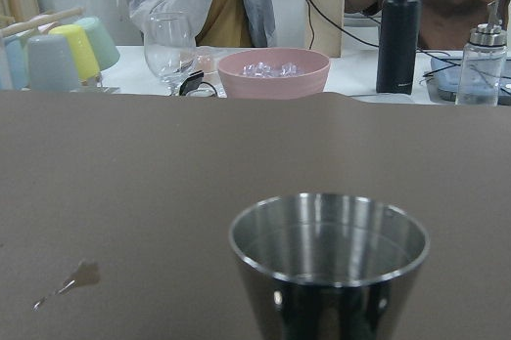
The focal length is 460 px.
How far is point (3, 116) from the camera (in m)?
0.557
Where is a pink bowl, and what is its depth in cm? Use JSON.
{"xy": [294, 89], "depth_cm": 69.7}
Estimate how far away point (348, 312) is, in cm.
15.1
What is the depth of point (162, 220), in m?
0.352
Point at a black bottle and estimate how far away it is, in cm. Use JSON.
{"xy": [402, 4], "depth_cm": 81.4}
